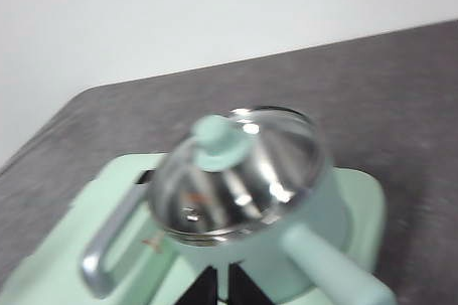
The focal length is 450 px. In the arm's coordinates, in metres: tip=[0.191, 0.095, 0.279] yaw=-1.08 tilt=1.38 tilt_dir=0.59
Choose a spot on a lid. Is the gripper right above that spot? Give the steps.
Lid: at (247, 165)
Spot straight below the gripper: below the picture
Gap right in the picture ≈ -0.023 m
Gap up in the picture ≈ 0.211 m
Picture right, in the arm's axes = (cos(yaw), sin(yaw)) = (cos(-1.08), sin(-1.08)) = (0.471, -0.882)
Picture up, in the arm's axes = (-sin(yaw), cos(yaw)) = (0.882, 0.471)
Move = gap right * picture right + gap up * picture up = -0.023 * (0.471, -0.882) + 0.211 * (0.882, 0.471) = (0.175, 0.120) m
Target = tip + move = (0.191, 0.095) + (0.175, 0.120) = (0.366, 0.215) m
Length of the move = sqrt(0.175^2 + 0.120^2) = 0.212 m
Lined up (within 0.02 m)? 0.212 >= 0.02, so no
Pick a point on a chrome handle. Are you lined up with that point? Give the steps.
Chrome handle: at (99, 281)
Spot straight below the gripper: below the picture
Gap right in the picture ≈ -0.183 m
Gap up in the picture ≈ 0.191 m
Picture right, in the arm's axes = (cos(yaw), sin(yaw)) = (cos(-1.08), sin(-1.08)) = (0.471, -0.882)
Picture up, in the arm's axes = (-sin(yaw), cos(yaw)) = (0.882, 0.471)
Move = gap right * picture right + gap up * picture up = -0.183 * (0.471, -0.882) + 0.191 * (0.882, 0.471) = (0.082, 0.251) m
Target = tip + move = (0.191, 0.095) + (0.082, 0.251) = (0.273, 0.346) m
Length of the move = sqrt(0.082^2 + 0.251^2) = 0.264 m
Lined up (within 0.02 m)? 0.264 >= 0.02, so no
